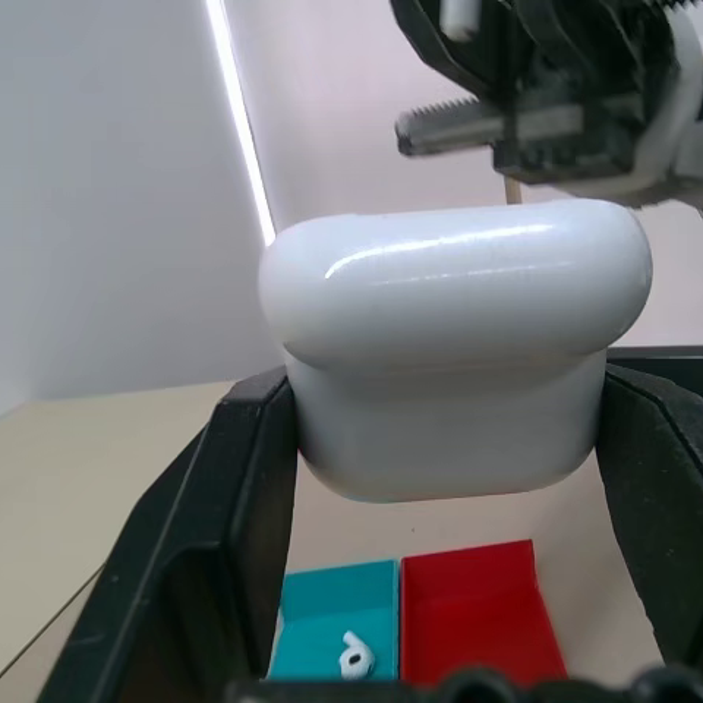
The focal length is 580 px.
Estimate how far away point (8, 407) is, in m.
0.780
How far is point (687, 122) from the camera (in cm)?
19.7
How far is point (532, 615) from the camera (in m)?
0.291
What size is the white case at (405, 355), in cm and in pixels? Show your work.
True size: about 4.7 cm
Edges: (288, 364), (613, 341)
Apparent size = sqrt((613 - 288)^2 + (364 - 341)^2) = 326 px
